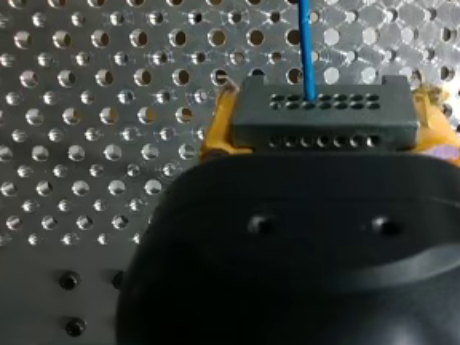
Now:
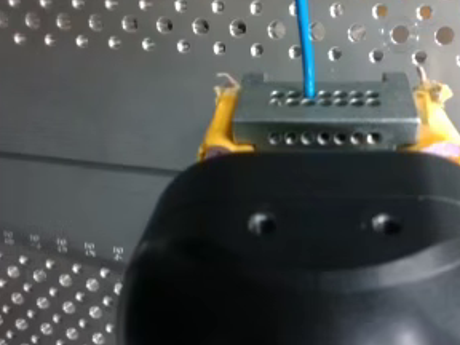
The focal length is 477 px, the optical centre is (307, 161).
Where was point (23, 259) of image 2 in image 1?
out of view
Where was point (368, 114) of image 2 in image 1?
moved
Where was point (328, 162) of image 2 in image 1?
on the gripper
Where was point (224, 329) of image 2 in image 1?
on the gripper
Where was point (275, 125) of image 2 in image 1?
moved
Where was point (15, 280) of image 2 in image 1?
out of view
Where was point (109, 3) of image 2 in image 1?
out of view
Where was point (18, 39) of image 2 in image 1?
out of view
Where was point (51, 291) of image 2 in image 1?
out of view
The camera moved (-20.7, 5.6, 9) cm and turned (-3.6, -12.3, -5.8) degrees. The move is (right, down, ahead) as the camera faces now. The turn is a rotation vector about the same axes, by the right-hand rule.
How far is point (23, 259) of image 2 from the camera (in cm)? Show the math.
Match in image 1: out of view, so can't triangulate
Estimated depth ≈ 31.3 cm
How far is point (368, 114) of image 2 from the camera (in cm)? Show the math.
Match in image 1: it moved, so can't triangulate
Estimated depth ≈ 12.3 cm
